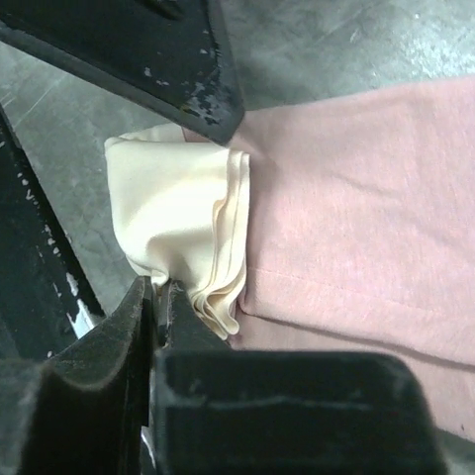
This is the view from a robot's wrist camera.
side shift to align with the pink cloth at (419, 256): Right: 7.4cm.
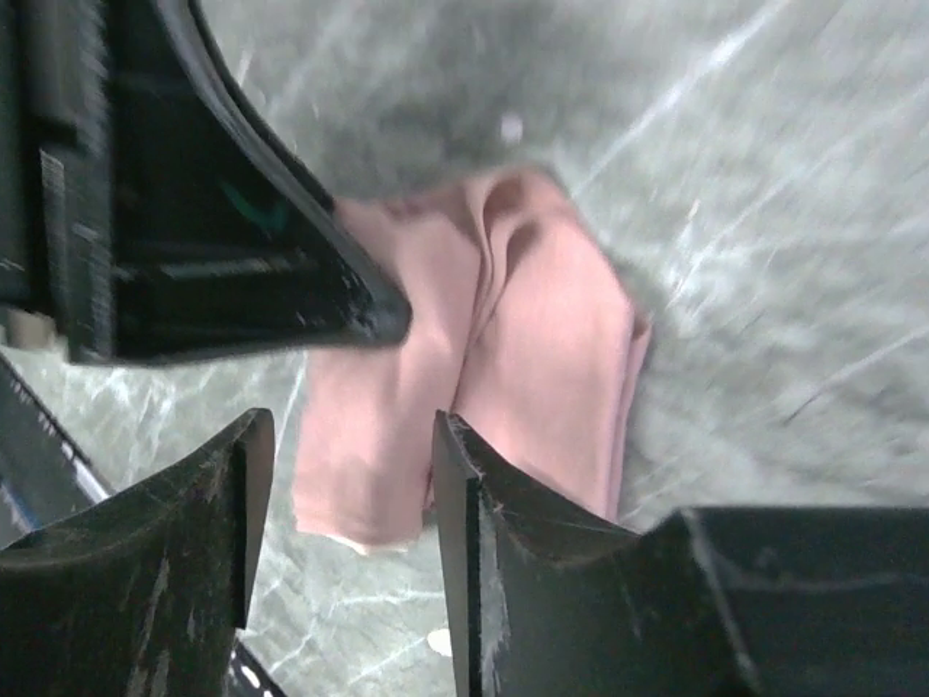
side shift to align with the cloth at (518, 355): Right: 4.5cm.
